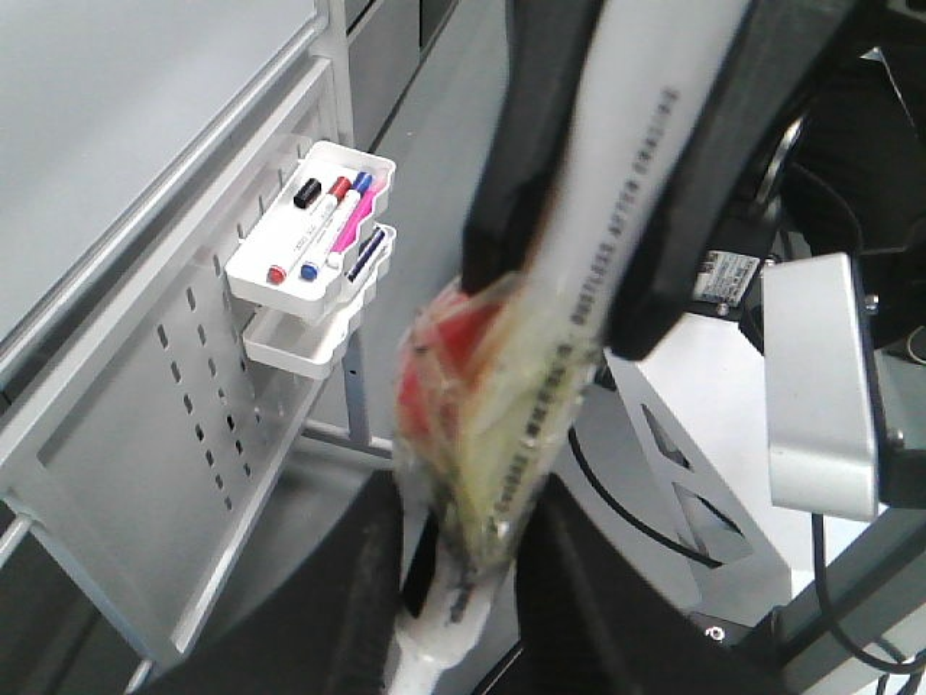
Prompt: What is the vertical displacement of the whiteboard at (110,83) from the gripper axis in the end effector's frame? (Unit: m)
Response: 0.054 m up

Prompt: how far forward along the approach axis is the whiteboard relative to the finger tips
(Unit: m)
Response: approximately 0.321 m

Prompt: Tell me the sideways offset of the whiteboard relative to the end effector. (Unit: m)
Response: 0.189 m to the left

